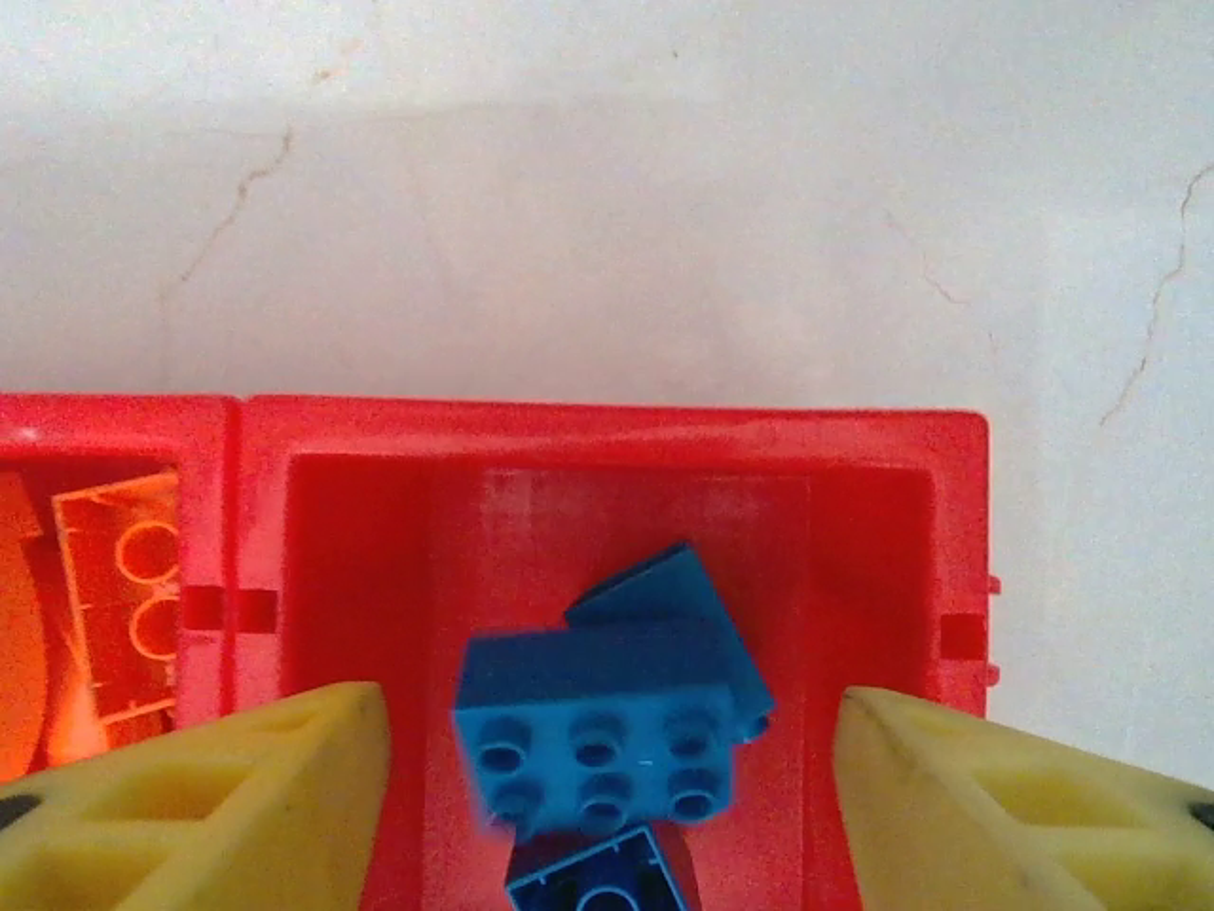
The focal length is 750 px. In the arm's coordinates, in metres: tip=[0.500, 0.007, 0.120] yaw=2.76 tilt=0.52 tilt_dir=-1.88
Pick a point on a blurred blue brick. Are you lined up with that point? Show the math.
Blurred blue brick: at (607, 729)
Where the gripper would land: (625, 623)
Error right in the image ≈ -0.002 m
Error up in the image ≈ -0.011 m
Image right, in the arm's axes = (cos(yaw), sin(yaw)) = (cos(2.76), sin(2.76)) = (-0.928, 0.372)
Image up, in the arm's axes = (-sin(yaw), cos(yaw)) = (-0.372, -0.928)
Move = error right · image right + error up · image up = -0.002 · (-0.928, 0.372) + (-0.011) · (-0.372, -0.928) = (0.006, 0.009) m
Target = tip + move = (0.500, 0.007) + (0.006, 0.009) = (0.506, 0.016) m
Distance to move = √(0.006² + 0.009²) = 0.011 m
Lined up (within 0.02 m)? 0.011 < 0.02, so yes
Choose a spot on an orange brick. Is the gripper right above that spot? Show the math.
Orange brick: at (124, 589)
Where the gripper would land: (625, 623)
Error right in the image ≈ -0.106 m
Error up in the image ≈ 0.008 m
Image right, in the arm's axes = (cos(yaw), sin(yaw)) = (cos(2.76), sin(2.76)) = (-0.928, 0.372)
Image up, in the arm's axes = (-sin(yaw), cos(yaw)) = (-0.372, -0.928)
Move = error right · image right + error up · image up = -0.106 · (-0.928, 0.372) + 0.008 · (-0.372, -0.928) = (0.095, -0.047) m
Target = tip + move = (0.500, 0.007) + (0.095, -0.047) = (0.595, -0.040) m
Distance to move = √(0.095² + (-0.047)²) = 0.106 m
Lined up (within 0.02 m)? 0.106 ≥ 0.02, so no
